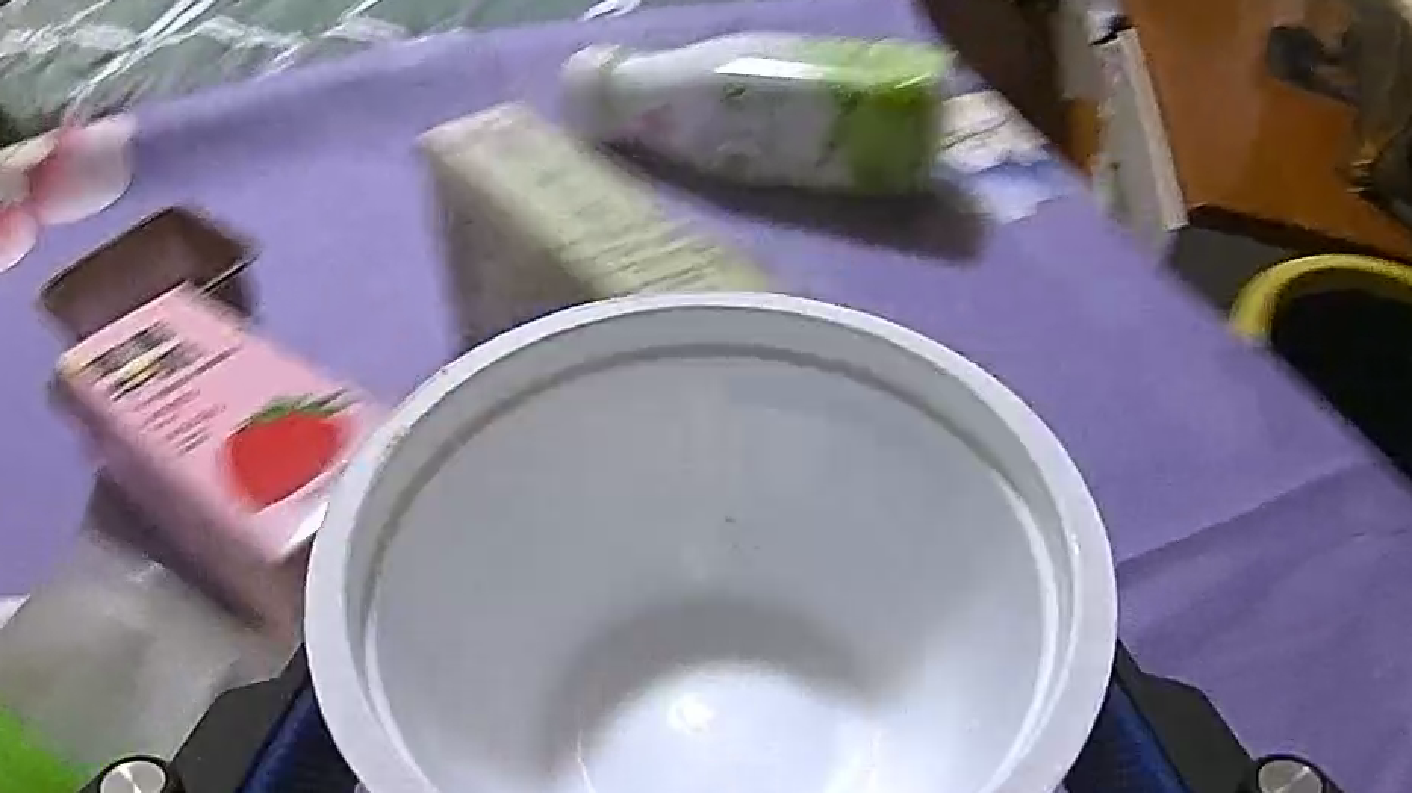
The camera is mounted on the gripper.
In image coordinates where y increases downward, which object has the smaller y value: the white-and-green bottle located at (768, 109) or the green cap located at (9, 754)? the white-and-green bottle
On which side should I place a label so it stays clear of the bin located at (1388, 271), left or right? left
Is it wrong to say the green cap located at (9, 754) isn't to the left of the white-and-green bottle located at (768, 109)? yes
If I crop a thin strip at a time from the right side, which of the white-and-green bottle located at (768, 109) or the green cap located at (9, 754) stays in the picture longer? the green cap
